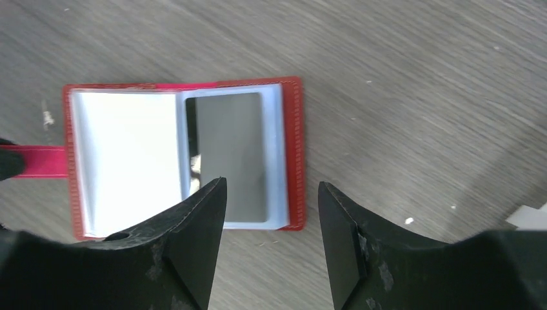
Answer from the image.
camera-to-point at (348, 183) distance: 18.9cm
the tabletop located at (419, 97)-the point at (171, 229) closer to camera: the point at (171, 229)
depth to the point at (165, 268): 7.0cm
